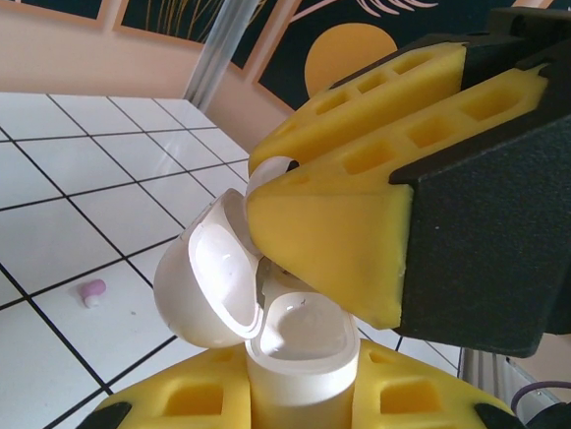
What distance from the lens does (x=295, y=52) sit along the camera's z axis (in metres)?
0.74

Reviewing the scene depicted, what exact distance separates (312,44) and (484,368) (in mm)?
638

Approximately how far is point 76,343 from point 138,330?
0.172ft

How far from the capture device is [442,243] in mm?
67

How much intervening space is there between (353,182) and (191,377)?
0.05 meters

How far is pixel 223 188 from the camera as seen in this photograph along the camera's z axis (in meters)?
0.62

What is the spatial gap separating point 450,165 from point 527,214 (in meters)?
0.02

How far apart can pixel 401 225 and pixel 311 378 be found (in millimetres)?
30

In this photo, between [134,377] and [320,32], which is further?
[320,32]

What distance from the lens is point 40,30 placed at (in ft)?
1.66

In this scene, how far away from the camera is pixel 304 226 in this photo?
7.9cm

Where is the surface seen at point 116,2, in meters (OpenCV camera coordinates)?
(-0.245, -0.306, 0.564)

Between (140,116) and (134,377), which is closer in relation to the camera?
(134,377)

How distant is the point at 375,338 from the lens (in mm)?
527

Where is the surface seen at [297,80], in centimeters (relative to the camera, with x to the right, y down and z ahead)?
(2.3, -25.9, 75.4)

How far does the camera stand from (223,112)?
2.753 ft

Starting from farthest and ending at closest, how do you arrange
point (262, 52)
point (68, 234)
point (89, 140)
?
point (262, 52) > point (89, 140) > point (68, 234)

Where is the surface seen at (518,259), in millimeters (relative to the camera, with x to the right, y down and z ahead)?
(42, 8, 69)

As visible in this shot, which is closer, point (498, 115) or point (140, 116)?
point (498, 115)

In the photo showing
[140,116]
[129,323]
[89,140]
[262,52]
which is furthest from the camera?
[262,52]

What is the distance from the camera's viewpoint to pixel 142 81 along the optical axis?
705mm

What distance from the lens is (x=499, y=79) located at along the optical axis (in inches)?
3.00

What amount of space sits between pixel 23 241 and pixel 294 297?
362 mm
